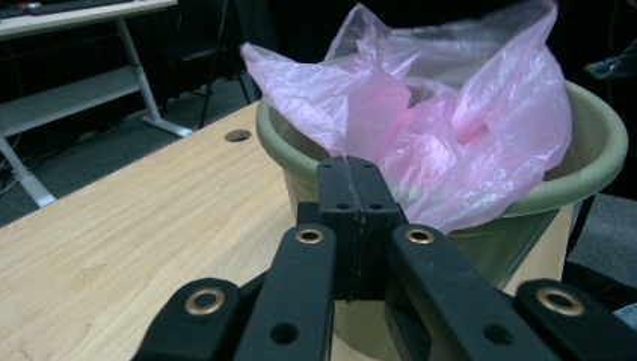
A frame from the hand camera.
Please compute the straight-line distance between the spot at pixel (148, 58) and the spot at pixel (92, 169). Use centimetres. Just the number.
79.4

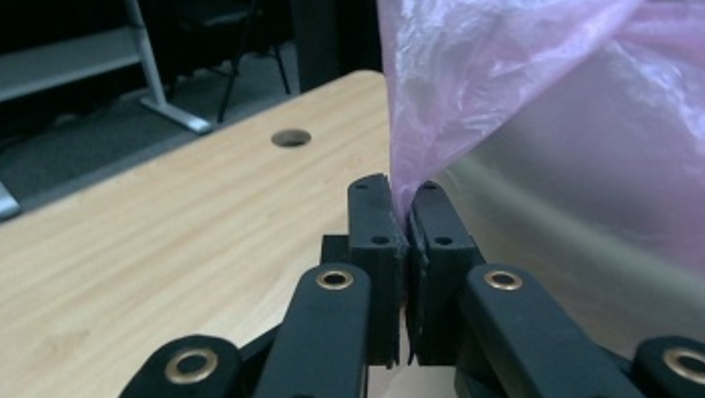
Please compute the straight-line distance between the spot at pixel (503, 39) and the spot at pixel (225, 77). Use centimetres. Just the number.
244.7

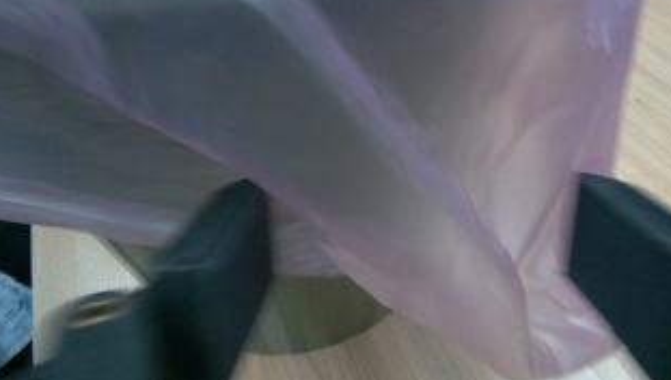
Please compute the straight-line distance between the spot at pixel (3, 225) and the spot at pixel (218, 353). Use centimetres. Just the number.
40.2

